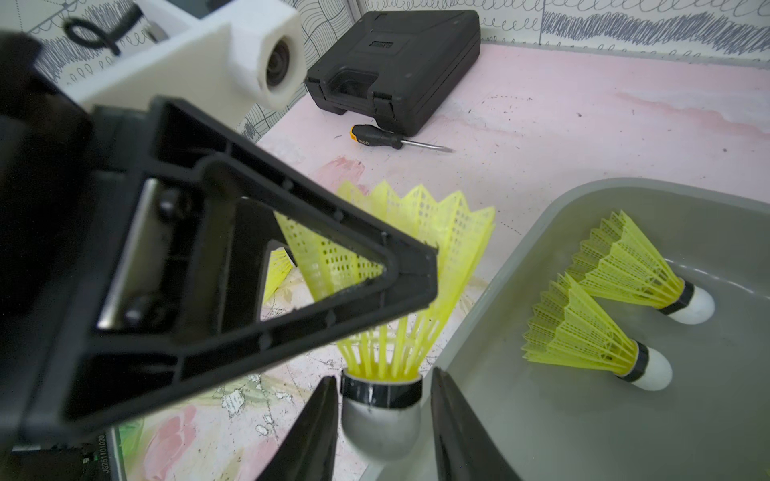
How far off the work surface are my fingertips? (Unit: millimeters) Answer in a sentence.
The drop is 155 millimeters.

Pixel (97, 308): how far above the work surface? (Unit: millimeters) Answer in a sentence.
Its height is 230 millimeters.

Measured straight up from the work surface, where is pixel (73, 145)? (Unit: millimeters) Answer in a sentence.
It's 242 millimeters up.

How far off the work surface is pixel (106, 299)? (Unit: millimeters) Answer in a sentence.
Its height is 229 millimeters.

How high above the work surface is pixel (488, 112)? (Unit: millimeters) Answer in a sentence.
Its height is 0 millimeters.

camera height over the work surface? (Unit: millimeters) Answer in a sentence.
It's 257 millimeters up.

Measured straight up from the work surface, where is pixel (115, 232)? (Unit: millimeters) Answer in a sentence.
Its height is 233 millimeters.

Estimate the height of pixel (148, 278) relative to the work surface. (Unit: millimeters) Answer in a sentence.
It's 224 millimeters up.

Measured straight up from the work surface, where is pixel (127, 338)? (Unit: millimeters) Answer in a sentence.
It's 225 millimeters up.

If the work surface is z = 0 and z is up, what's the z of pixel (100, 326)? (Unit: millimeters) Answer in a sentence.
Its height is 228 millimeters.

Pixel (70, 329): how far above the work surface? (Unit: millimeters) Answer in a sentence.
It's 231 millimeters up.

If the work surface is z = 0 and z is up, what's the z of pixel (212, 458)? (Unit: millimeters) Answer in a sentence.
It's 0 millimeters up.

